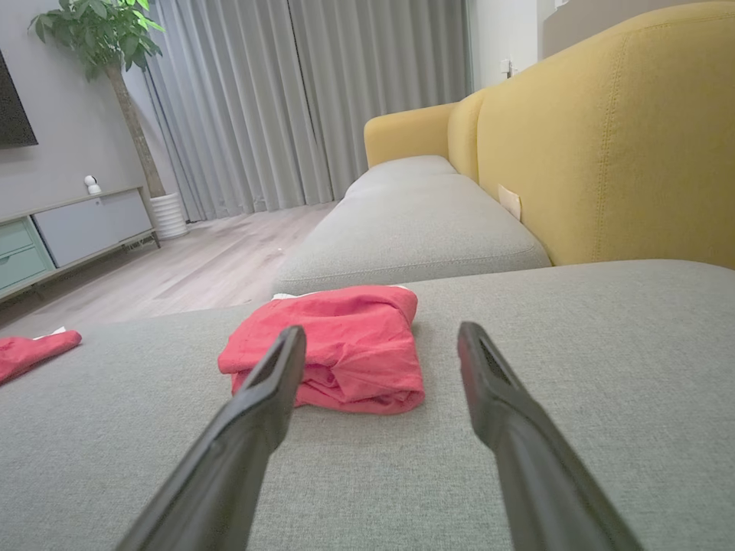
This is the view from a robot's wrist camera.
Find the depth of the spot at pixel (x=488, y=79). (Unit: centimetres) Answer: 275 cm
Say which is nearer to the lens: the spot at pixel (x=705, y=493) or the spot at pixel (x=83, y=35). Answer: the spot at pixel (x=705, y=493)
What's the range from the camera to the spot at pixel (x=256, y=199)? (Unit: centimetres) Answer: 413 cm
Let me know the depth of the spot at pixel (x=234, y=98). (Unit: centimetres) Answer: 379 cm
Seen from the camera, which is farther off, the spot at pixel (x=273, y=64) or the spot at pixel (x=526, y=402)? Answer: the spot at pixel (x=273, y=64)
